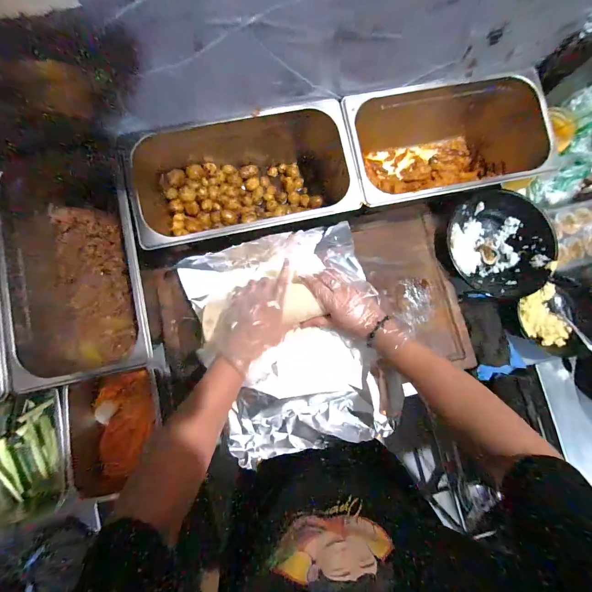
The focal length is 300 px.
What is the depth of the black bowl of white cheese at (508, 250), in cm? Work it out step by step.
Opposite edges: (446, 245), (558, 245)
True span ≈ 20.6 cm
Apparent span = 558 − 446 = 112 px
Distance from the camera = focal length × true span / apparent span = 300 × 20.6 / 112 = 55.2 cm
